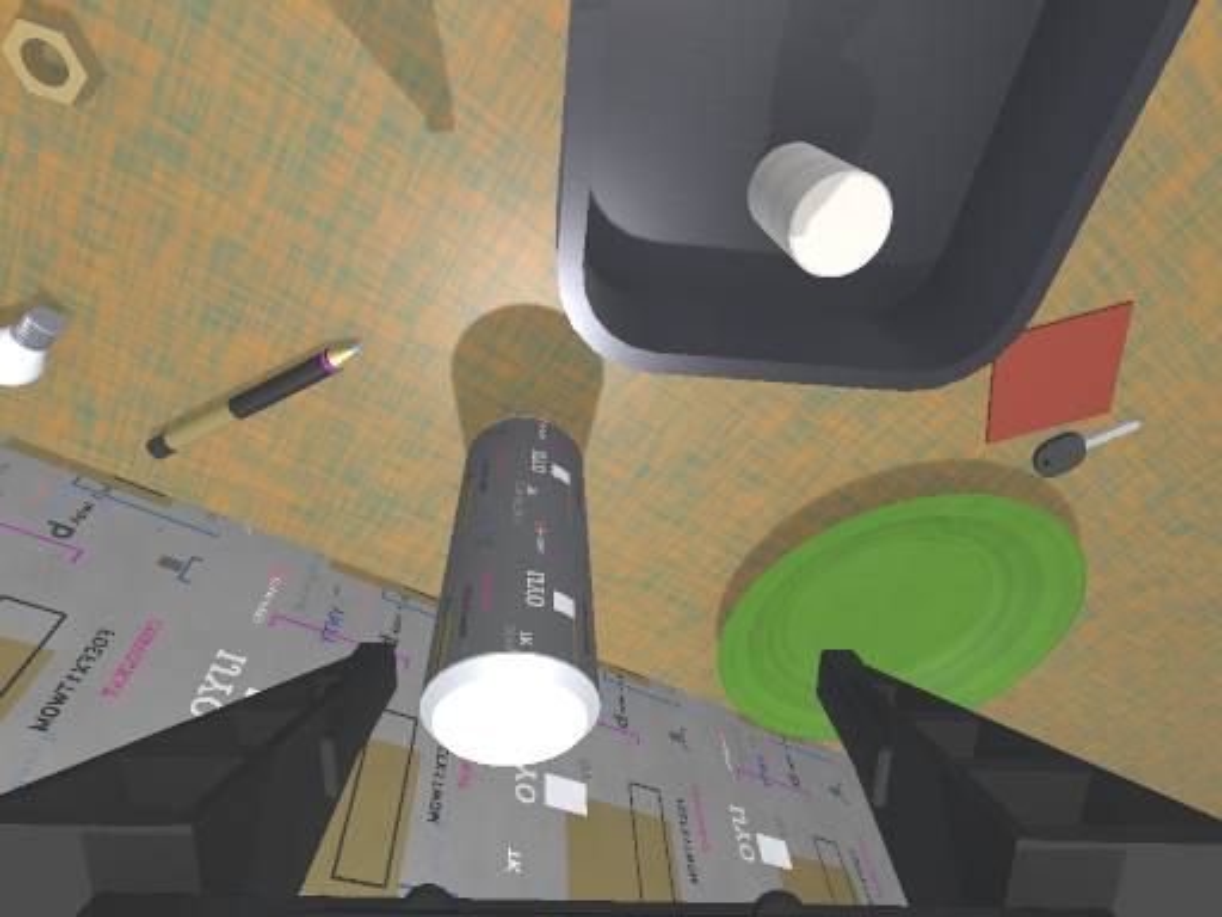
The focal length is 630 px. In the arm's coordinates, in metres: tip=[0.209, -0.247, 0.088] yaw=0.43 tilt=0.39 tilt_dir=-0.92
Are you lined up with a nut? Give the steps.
Nut: pixel (36, 68)
Where the gripper would land: (577, 327)
Offset right in the picture ≈ -0.163 m
Offset up in the picture ≈ 0.089 m
Picture right, in the arm's axes = (cos(yaw), sin(yaw)) = (cos(0.43), sin(0.43)) = (0.909, 0.417)
Picture up, in the arm's axes = (-sin(yaw), cos(yaw)) = (-0.417, 0.909)
Move = offset right × picture right + offset up × picture up = -0.163 × (0.909, 0.417) + 0.089 × (-0.417, 0.909) = (-0.185, 0.013) m
Goal = tip + move = (0.209, -0.247) + (-0.185, 0.013) = (0.024, -0.234) m
Distance to move = √((-0.185)² + 0.013²) = 0.185 m
Lined up (within 0.02 m)? 0.185 ≥ 0.02, so no
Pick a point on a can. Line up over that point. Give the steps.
Can: pixel (516, 602)
Where the gripper would land: (577, 327)
Offset right in the picture ≈ -0.022 m
Offset up in the picture ≈ -0.039 m
Picture right, in the arm's axes = (cos(yaw), sin(yaw)) = (cos(0.43), sin(0.43)) = (0.909, 0.417)
Picture up, in the arm's axes = (-sin(yaw), cos(yaw)) = (-0.417, 0.909)
Move = offset right × picture right + offset up × picture up = -0.022 × (0.909, 0.417) + (-0.039) × (-0.417, 0.909) = (-0.004, -0.045) m
Goal = tip + move = (0.209, -0.247) + (-0.004, -0.045) = (0.205, -0.292) m
Distance to move = √((-0.004)² + (-0.045)²) = 0.045 m
Already lined up (within 0.02 m)? 0.045 ≥ 0.02, so no
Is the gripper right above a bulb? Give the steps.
Bulb: pixel (29, 345)
Where the gripper would land: (577, 327)
Offset right in the picture ≈ -0.199 m
Offset up in the picture ≈ 0.003 m
Picture right, in the arm's axes = (cos(yaw), sin(yaw)) = (cos(0.43), sin(0.43)) = (0.909, 0.417)
Picture up, in the arm's axes = (-sin(yaw), cos(yaw)) = (-0.417, 0.909)
Move = offset right × picture right + offset up × picture up = -0.199 × (0.909, 0.417) + 0.003 × (-0.417, 0.909) = (-0.182, -0.080) m
Goal = tip + move = (0.209, -0.247) + (-0.182, -0.080) = (0.027, -0.327) m
Distance to move = √((-0.182)² + (-0.080)²) = 0.199 m
Lined up (within 0.02 m)? 0.199 ≥ 0.02, so no
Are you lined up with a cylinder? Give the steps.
Cylinder: pixel (819, 208)
Where the gripper would land: (577, 327)
Offset right in the picture ≈ 0.070 m
Offset up in the picture ≈ 0.059 m
Picture right, in the arm's axes = (cos(yaw), sin(yaw)) = (cos(0.43), sin(0.43)) = (0.909, 0.417)
Picture up, in the arm's axes = (-sin(yaw), cos(yaw)) = (-0.417, 0.909)
Move = offset right × picture right + offset up × picture up = 0.070 × (0.909, 0.417) + 0.059 × (-0.417, 0.909) = (0.039, 0.083) m
Goal = tip + move = (0.209, -0.247) + (0.039, 0.083) = (0.248, -0.164) m
Distance to move = √(0.039² + 0.083²) = 0.092 m
Lined up (within 0.02 m)? 0.092 ≥ 0.02, so no
